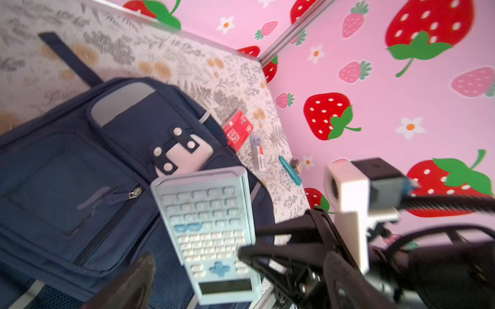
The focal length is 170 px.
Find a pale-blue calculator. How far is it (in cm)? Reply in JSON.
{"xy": [203, 201], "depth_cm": 14.8}
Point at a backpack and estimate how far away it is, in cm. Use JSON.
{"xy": [83, 159], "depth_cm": 23.2}
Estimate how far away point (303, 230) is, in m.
0.180
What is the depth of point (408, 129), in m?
0.524
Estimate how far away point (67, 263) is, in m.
0.200
